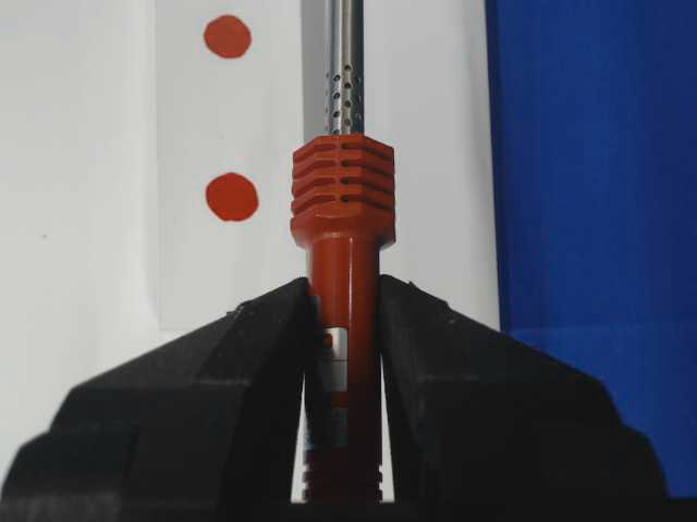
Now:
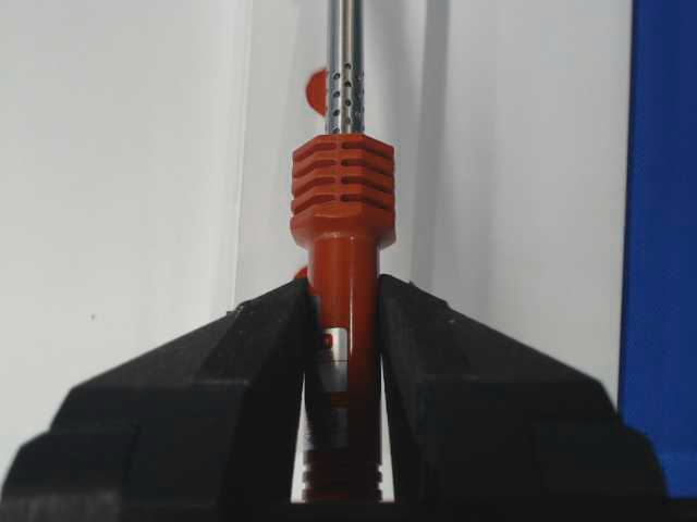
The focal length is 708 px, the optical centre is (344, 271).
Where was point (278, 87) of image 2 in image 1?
[186, 39]
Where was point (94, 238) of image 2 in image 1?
[43, 174]
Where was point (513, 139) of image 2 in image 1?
[393, 73]
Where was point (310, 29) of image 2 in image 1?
out of view
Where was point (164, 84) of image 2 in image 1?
[93, 44]
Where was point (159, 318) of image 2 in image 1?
[103, 236]
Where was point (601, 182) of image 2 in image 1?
[471, 103]
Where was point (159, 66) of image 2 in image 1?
[88, 31]
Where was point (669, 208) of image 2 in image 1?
[533, 123]
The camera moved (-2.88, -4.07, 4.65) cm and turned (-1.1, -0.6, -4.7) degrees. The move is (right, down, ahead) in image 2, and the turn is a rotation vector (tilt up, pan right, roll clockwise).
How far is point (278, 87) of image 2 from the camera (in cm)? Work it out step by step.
Match in image 1: (186, 39)
Lens distortion: small
With the camera's turn undone = (186, 39) rotated by (1.1, 0.6, 4.7) degrees = (213, 12)
Parallax in y = 12 − 87 = -75 px
Pixels from centre = 12 − 271 = -259 px
Depth = (focal length × move down − pixels from centre × move ahead) ÷ parallax = (708 × (-4.07) − (-259) × 4.65) ÷ (-75) = (-2881.56 − (-1204.35)) ÷ (-75) = -1677.21 ÷ (-75) = 22.4 cm
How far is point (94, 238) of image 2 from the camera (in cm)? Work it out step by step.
Match in image 1: (43, 174)
Lens distortion: small
With the camera's turn undone = (43, 174) rotated by (1.1, 0.6, 4.7) degrees = (60, 137)
Parallax in y = 137 − 238 = -101 px
Pixels from centre = 137 − 271 = -134 px
Depth = (focal length × move down − pixels from centre × move ahead) ÷ parallax = (708 × (-4.07) − (-134) × 4.65) ÷ (-101) = (-2881.56 − (-623.1)) ÷ (-101) = -2258.46 ÷ (-101) = 22.4 cm
